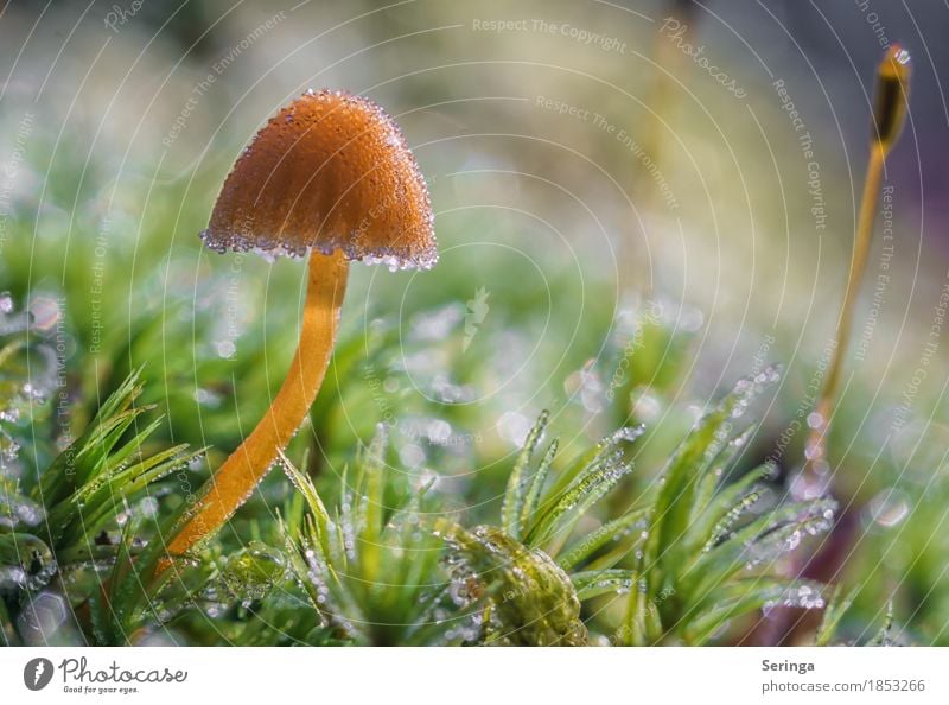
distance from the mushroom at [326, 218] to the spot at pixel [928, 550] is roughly 2 inches
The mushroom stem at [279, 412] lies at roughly 3 inches from the camera.
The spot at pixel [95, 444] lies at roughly 3 inches from the camera.
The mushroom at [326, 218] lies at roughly 3 inches from the camera.
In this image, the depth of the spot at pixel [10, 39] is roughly 3 inches.
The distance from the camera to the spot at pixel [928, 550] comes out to 3 inches.
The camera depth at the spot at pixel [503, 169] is 4 inches.
